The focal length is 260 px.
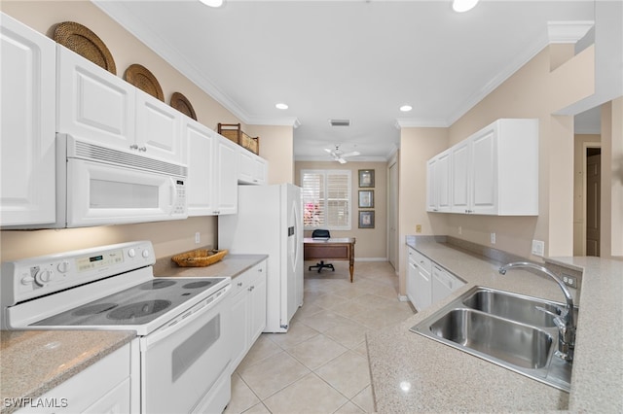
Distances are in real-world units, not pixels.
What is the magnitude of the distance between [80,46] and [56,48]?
55 centimetres

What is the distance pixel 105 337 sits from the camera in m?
1.06

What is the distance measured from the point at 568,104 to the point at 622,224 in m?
1.13

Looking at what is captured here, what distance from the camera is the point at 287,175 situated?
3934 millimetres

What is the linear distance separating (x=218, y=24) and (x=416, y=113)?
2.76m

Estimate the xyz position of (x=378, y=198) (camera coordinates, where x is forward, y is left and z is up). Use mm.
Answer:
(6703, -1746, 217)

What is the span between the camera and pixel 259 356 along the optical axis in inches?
98.4

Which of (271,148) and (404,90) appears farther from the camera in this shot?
(271,148)

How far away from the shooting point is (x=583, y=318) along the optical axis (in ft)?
3.21

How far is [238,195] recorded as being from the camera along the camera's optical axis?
2898mm

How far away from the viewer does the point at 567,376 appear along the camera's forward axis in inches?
34.0

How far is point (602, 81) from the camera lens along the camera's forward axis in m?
1.52

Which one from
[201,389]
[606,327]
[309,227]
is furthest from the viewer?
[309,227]

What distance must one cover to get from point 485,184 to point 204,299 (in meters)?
2.47

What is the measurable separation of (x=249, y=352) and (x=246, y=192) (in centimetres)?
166

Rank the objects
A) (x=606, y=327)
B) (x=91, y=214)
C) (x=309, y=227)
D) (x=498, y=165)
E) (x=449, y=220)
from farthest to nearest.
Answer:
(x=309, y=227) → (x=449, y=220) → (x=498, y=165) → (x=91, y=214) → (x=606, y=327)

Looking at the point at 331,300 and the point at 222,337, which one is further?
the point at 331,300

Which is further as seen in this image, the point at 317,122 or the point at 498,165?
the point at 317,122

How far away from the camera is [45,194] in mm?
1047

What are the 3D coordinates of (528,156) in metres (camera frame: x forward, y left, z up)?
(2.11, -1.78, 0.41)

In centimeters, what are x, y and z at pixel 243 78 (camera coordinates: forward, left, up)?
(269, 71, 135)

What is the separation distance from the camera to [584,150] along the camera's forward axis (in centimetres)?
390

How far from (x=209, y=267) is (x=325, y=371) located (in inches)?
54.5
